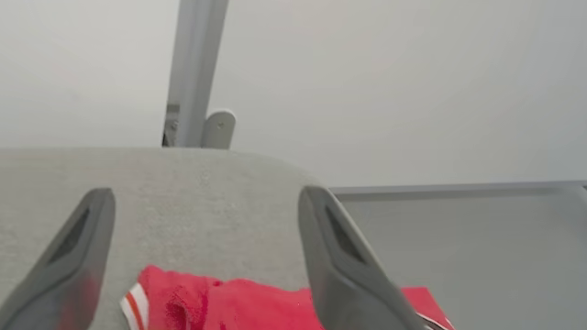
Estimate how far point [154, 104] lies from point [252, 103] in the physical scene. Measure in cm.
18.9 centimeters.
What is the depth value of point [202, 115], in cm?
61.8 centimeters.
Tell me if point [5, 115] is farther away than point [177, 182]. Return a boolean.
True
Would you say point [30, 137] sits under 30 centimeters away from the camera? Return a boolean.
False
What's the as-the-crow-flies distance from point [30, 137] to point [8, 139], in cm?
2.3 centimeters.
